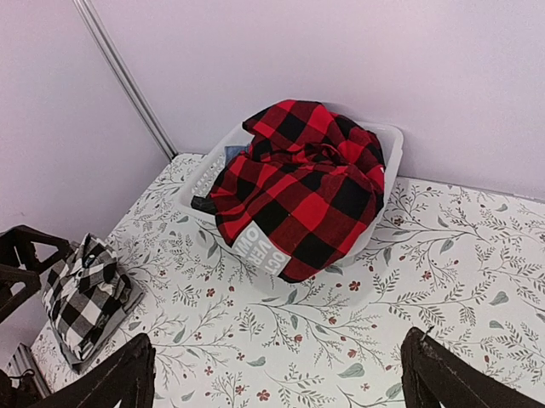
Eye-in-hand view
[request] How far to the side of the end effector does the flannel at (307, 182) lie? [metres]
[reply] Right by 0.041 metres
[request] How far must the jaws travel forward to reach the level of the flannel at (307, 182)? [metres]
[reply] 0.268 metres
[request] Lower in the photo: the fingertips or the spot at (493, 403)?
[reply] The spot at (493, 403)
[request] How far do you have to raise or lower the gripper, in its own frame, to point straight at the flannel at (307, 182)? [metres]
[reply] Down by 0.041 metres
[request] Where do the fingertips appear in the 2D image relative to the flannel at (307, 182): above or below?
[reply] Below
